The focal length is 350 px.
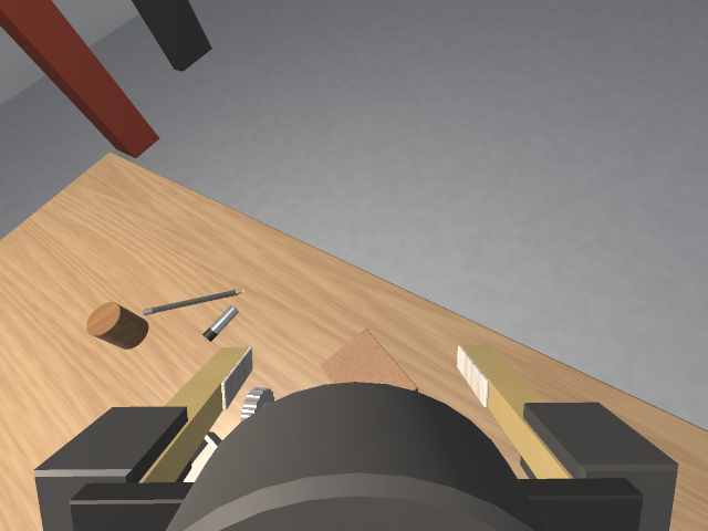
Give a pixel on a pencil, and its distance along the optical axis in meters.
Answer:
(191, 302), 0.473 meters

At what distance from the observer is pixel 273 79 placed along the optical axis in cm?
254.2

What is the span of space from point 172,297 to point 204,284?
0.159ft

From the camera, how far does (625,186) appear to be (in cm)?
150.8

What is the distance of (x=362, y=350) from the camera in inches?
14.13

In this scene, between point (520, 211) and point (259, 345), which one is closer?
point (259, 345)

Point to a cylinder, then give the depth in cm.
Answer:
[117,325], 42.4 cm

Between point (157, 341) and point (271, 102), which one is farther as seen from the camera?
point (271, 102)

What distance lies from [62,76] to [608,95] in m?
2.906

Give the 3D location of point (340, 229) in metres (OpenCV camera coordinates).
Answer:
(-0.067, -0.174, 1.675)

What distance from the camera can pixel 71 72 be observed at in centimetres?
187.8

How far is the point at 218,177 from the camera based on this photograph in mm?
2057

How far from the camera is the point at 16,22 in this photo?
5.393ft

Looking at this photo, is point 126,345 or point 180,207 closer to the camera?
point 126,345

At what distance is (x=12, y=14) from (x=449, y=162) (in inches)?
86.55

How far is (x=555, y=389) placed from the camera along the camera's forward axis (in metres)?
0.343

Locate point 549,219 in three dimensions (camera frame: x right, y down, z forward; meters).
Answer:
(0.841, -0.198, 1.490)

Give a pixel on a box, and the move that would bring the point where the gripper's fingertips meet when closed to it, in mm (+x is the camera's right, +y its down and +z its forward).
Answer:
[365, 364], offset (11, 55, 178)

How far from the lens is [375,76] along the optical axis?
2.312m

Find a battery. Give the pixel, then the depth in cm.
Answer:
(220, 323), 44.0 cm

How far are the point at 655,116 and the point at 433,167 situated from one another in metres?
1.088
